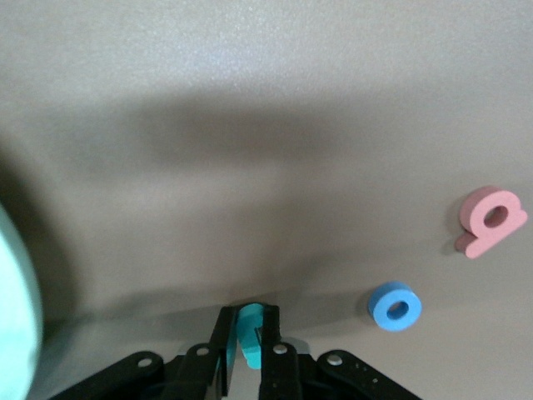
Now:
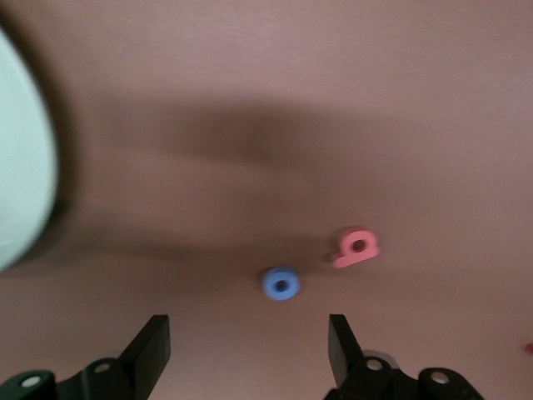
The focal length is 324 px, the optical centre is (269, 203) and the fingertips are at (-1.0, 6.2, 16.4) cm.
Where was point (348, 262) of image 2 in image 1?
[487, 245]
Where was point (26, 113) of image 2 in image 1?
out of view
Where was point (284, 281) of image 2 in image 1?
[400, 301]
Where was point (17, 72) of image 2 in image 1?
out of view
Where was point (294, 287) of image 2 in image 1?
[417, 305]
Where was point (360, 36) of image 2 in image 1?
out of view
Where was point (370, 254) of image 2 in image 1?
[515, 223]
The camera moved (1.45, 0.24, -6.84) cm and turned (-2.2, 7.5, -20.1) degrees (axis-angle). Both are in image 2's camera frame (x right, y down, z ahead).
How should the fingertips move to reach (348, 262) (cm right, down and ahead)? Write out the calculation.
In image 1: (487, 245)
Lens distortion: small
Corrected for the turn = (487, 245) rotated by (2.2, -7.5, 20.1) degrees = (407, 290)
Parallax in x = 407 - 348 = 59 px
Pixels from centre = 407 - 269 = 138 px
Depth = (focal length × move right - pixels from centre × move ahead) / parallax = (324 × 1.45 - 138 × (-6.84)) / 59 = (469.8 - (-943.92)) / 59 = 1413.72 / 59 = 24.0 cm
Right of the camera = (x - centre x) × depth / focal length = (348 - 269) × 24.0 / 324 = 5.9 cm
Down from the camera = (y - centre y) × depth / focal length = (262 - 203) × 24.0 / 324 = 4.4 cm
Offset = (right, down, depth) - fingertips = (5.9, 4.4, 24.0) - (-1.0, 6.2, 16.4) = (6.9, -1.8, 7.6) cm
Would the fingertips close on that exact spot? no
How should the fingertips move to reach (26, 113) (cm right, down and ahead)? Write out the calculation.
In image 1: out of view, so can't triangulate
Estimated depth ≈ 17.1 cm
Right of the camera ≈ -13.0 cm
Down from the camera ≈ -4.8 cm
Offset = (right, down, depth) - fingertips = (-13.0, -4.8, 17.1) - (-1.0, 6.2, 16.4) = (-12.0, -11.0, 0.7) cm
Would the fingertips close on that exact spot? no
